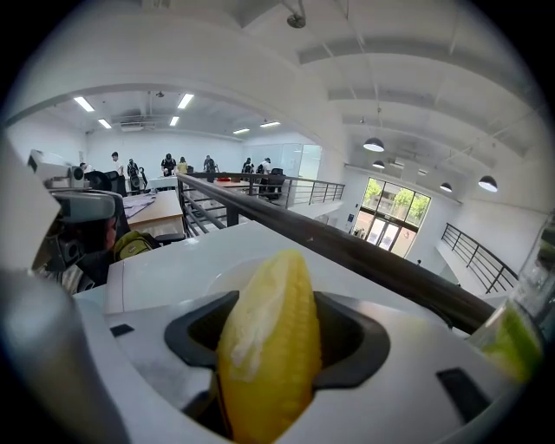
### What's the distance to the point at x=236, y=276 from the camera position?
About 0.5 ft

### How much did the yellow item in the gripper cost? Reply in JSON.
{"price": null, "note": "can't tell from the photo"}

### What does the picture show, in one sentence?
A fisheye view from a gripper holding a yellow corn cob between dark jaws, in a bright white room with railings, desks and several people in the background.

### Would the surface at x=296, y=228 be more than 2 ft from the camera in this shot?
No

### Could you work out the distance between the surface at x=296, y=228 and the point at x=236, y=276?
About 0.8 ft

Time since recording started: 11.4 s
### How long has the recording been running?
11.4 seconds

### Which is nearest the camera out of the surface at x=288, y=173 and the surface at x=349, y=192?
The surface at x=288, y=173

